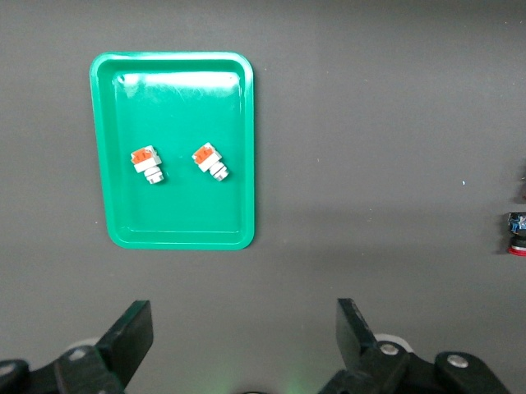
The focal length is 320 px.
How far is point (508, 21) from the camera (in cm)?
50.1
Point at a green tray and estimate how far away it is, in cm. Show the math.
Pixel: (174, 102)
Edges: (171, 53), (173, 249)
Size in pixels = √((173 − 171)² + (249 − 53)²) = 196 px
Physical size ≈ 33.1 cm
Depth = focal length × physical size / size in pixels = 320 × 33.1 / 196 = 54.0 cm
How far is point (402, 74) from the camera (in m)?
0.52
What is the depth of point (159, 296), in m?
0.63
